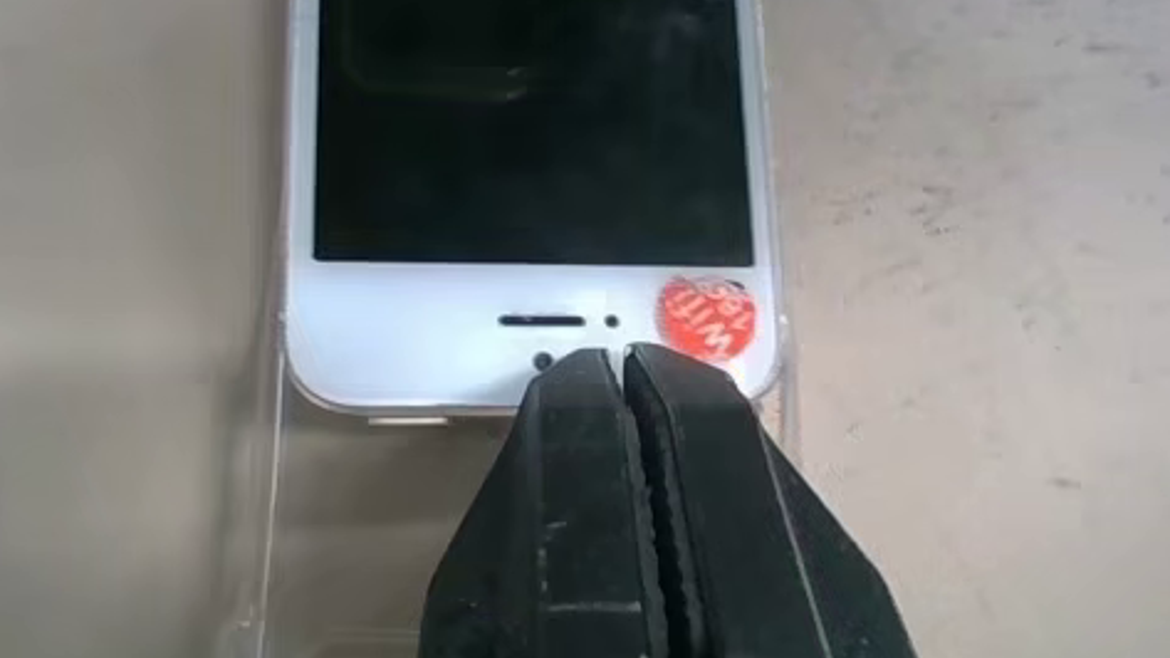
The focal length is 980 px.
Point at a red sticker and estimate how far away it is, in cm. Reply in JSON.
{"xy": [708, 315], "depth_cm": 10.9}
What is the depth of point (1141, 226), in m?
0.128
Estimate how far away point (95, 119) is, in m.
0.123
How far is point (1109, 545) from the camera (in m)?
0.111
